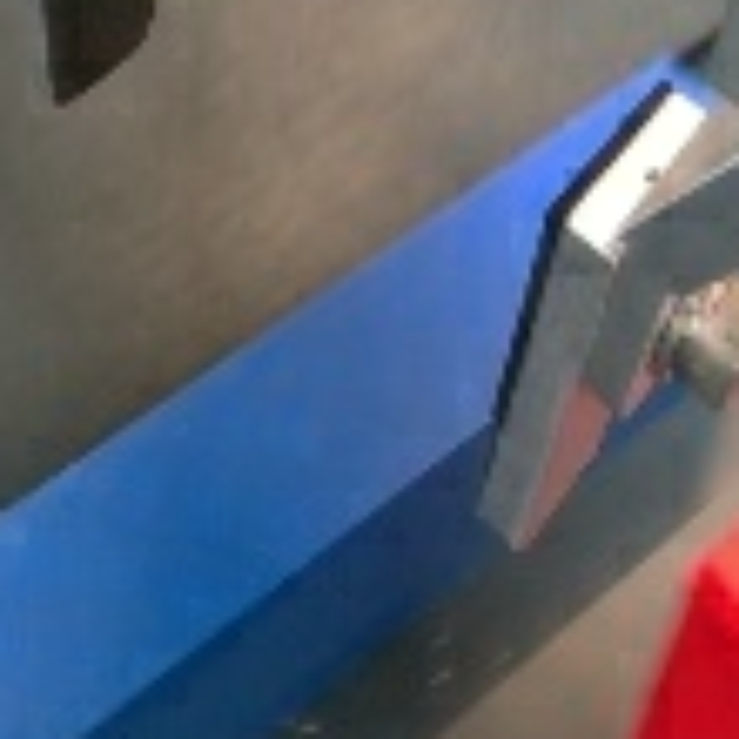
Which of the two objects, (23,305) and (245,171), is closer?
(23,305)

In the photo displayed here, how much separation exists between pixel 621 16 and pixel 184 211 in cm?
12.3

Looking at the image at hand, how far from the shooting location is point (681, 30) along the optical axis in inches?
11.40

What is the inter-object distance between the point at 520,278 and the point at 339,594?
0.193ft

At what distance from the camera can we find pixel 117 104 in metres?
0.22

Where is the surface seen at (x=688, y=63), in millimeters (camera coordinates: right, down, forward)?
(83, -60, 293)

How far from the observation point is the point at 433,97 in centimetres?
25.6

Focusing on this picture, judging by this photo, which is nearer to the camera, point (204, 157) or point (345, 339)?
point (345, 339)

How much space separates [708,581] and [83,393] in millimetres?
129

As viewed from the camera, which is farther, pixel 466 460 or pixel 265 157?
pixel 265 157

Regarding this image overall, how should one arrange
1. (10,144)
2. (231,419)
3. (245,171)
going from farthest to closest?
(245,171)
(10,144)
(231,419)

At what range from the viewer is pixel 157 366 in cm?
22.5

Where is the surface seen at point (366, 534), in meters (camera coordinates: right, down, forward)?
(-0.001, 0.021, 0.183)

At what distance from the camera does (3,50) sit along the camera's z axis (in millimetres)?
212

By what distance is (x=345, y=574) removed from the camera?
0.609 ft

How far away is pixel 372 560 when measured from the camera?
0.19 meters

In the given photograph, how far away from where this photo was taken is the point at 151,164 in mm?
225

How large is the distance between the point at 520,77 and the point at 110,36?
14.3cm

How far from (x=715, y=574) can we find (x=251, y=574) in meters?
0.07

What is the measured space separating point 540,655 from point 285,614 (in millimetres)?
58

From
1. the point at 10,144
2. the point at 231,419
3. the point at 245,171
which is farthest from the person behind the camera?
the point at 245,171

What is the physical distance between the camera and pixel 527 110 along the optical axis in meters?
0.27

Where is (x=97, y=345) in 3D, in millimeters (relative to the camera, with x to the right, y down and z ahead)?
(-58, -4, 219)
